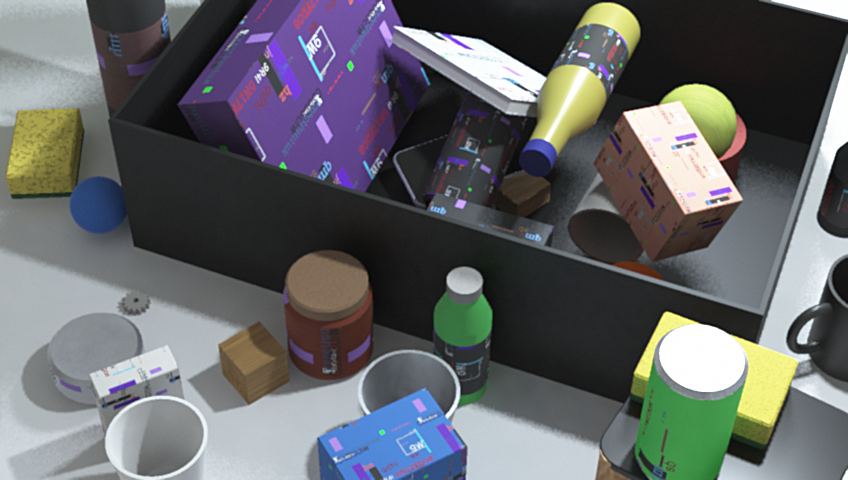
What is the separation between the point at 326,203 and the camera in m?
1.287

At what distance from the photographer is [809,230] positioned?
1470mm

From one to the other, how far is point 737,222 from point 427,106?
354 mm

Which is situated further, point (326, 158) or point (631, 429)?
point (326, 158)

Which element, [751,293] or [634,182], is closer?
[634,182]

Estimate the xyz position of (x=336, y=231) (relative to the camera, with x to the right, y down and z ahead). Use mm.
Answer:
(-78, -8, 1309)

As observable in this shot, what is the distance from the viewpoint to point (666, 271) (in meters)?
1.428

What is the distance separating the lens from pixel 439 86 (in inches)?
63.27

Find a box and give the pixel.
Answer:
(309, 88)

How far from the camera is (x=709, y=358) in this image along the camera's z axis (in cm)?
102.0

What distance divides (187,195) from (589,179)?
42.0 cm

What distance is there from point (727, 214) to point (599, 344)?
0.158 meters

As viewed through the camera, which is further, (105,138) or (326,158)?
(105,138)

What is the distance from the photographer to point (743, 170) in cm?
152.3

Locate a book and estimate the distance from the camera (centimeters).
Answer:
[476,69], 142.4 centimeters

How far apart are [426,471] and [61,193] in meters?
0.582

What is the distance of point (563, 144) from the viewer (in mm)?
1319

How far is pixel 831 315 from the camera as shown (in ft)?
4.278

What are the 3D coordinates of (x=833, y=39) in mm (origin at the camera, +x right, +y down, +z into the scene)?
(403, -198, 1446)
